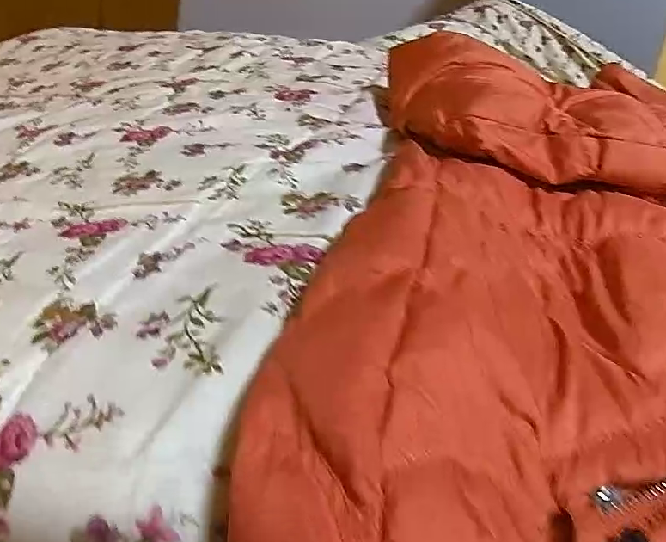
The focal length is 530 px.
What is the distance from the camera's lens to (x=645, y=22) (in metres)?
0.93

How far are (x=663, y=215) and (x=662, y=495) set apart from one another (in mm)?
174

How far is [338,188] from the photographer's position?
0.26 m

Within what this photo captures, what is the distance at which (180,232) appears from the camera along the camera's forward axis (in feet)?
0.76

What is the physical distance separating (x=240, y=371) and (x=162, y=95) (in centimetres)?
31.8

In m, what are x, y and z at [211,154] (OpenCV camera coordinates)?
(-0.072, -0.070, 0.304)

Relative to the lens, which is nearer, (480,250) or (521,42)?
(480,250)

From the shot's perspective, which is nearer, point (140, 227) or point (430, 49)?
point (140, 227)

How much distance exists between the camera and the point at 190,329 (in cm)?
17.4

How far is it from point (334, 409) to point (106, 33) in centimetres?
68.9

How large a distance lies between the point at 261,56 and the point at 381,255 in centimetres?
38.4

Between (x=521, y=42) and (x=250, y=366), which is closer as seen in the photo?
(x=250, y=366)

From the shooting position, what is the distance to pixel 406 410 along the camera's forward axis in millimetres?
120

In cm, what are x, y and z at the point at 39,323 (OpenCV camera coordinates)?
(-10.8, 1.2, 17.4)

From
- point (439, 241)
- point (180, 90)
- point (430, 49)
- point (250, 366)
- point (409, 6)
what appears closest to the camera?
point (250, 366)

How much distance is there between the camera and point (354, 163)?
0.941ft

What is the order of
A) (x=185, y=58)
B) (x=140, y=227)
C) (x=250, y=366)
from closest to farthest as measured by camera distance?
1. (x=250, y=366)
2. (x=140, y=227)
3. (x=185, y=58)

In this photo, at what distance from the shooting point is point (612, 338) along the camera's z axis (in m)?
0.16

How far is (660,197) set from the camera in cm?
25.2

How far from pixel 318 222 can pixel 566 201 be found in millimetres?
119

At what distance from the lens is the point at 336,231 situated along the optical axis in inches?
8.83

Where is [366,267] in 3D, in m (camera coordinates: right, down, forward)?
(0.011, -0.001, 0.171)

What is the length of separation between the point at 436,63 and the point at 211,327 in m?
0.25
